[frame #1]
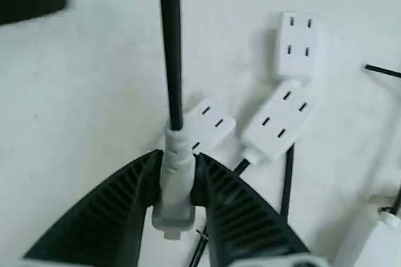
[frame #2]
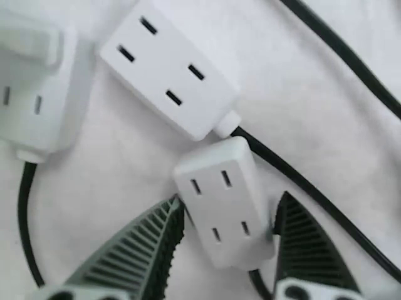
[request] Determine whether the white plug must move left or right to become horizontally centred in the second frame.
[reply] right
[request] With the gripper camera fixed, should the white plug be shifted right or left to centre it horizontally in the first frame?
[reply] left
